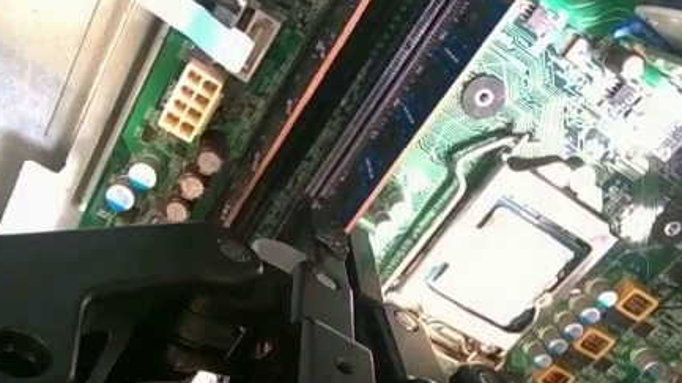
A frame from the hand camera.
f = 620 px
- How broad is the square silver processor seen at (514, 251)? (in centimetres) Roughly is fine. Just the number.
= 5
